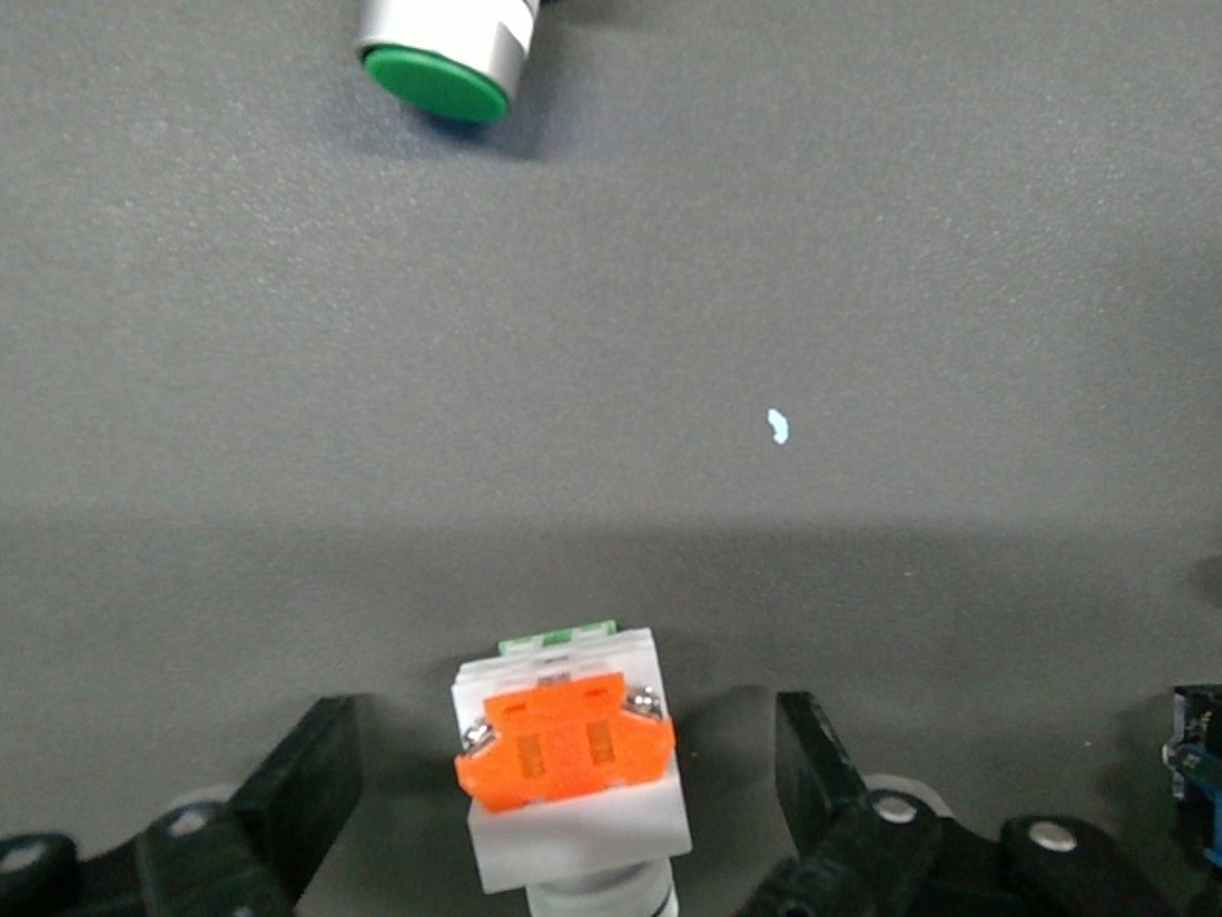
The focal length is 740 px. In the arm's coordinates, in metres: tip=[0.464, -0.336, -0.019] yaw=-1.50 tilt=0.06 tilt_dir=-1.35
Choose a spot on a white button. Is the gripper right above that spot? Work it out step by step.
White button: pixel (568, 755)
Where the gripper would land: (570, 746)
Offset right in the image ~ 0.000 m
Offset up in the image ~ 0.017 m
Image right, in the arm's axes = (cos(yaw), sin(yaw)) = (cos(-1.50), sin(-1.50)) = (0.071, -0.997)
Image up, in the arm's axes = (-sin(yaw), cos(yaw)) = (0.997, 0.071)
Move = offset right * image right + offset up * image up = 0.000 * (0.071, -0.997) + 0.017 * (0.997, 0.071) = (0.017, 0.001) m
Goal = tip + move = (0.464, -0.336) + (0.017, 0.001) = (0.481, -0.335) m
Length of the move = sqrt(0.017**2 + 0.001**2) = 0.017 m
Lined up (within 0.02 m)? 0.017 < 0.02, so yes
